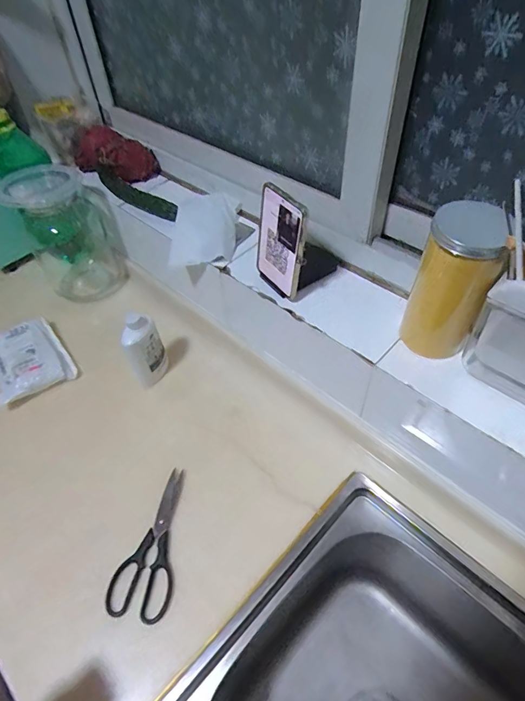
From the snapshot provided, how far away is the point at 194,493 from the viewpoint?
0.640 m

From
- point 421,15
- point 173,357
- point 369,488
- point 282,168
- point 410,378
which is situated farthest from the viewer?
point 173,357

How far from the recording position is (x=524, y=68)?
433 millimetres

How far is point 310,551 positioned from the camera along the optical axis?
57.7cm

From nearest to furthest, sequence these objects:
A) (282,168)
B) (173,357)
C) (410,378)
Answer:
(410,378) < (282,168) < (173,357)

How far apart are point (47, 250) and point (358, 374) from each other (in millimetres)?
737

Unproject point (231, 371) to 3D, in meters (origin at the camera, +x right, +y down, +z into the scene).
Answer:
(-0.055, 0.038, 0.749)

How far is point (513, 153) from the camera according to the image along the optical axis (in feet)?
1.578

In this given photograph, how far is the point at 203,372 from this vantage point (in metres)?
0.753

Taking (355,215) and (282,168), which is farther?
(282,168)

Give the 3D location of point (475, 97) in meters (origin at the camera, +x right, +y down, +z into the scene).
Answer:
(0.239, -0.283, 0.474)

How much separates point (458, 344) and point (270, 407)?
0.315 metres

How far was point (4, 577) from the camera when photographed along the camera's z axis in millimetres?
572

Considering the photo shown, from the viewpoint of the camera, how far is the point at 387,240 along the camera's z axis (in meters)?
0.649

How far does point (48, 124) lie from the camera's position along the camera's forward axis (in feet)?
2.864

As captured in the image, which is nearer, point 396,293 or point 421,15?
point 421,15

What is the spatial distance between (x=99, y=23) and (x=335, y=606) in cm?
111.1

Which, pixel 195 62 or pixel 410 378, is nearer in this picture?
pixel 410 378

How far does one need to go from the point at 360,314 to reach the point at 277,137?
0.302m

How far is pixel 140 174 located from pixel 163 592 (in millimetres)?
754

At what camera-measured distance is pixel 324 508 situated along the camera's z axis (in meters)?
0.602

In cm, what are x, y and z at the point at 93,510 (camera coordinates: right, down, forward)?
(-24.6, 23.2, 61.6)

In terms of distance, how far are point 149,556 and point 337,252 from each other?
1.731 ft
